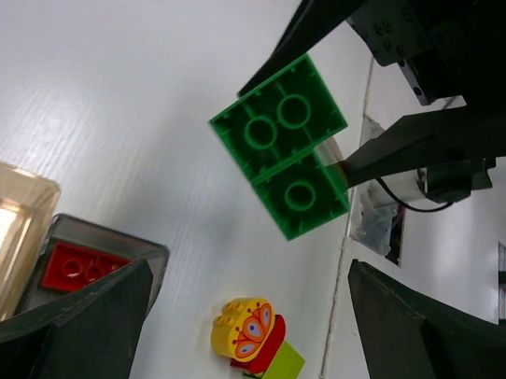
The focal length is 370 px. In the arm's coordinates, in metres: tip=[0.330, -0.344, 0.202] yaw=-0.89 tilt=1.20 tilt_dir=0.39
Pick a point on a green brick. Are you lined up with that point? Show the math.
Green brick: pixel (276, 123)
Spot straight below the gripper: (117, 292)
Offset right in the image ≈ 0.003 m
Offset up in the image ≈ 0.059 m
Image right, in the arm's axes = (cos(yaw), sin(yaw)) = (cos(-0.89), sin(-0.89)) = (0.629, -0.777)
Image up, in the arm's axes = (-sin(yaw), cos(yaw)) = (0.777, 0.629)
Move = offset right * image right + offset up * image up = 0.003 * (0.629, -0.777) + 0.059 * (0.777, 0.629) = (0.048, 0.035) m
Goal = tip + move = (0.330, -0.344) + (0.048, 0.035) = (0.378, -0.309) m
Distance to move = sqrt(0.048^2 + 0.035^2) = 0.059 m
Lined up (within 0.02 m)? 0.059 >= 0.02, so no
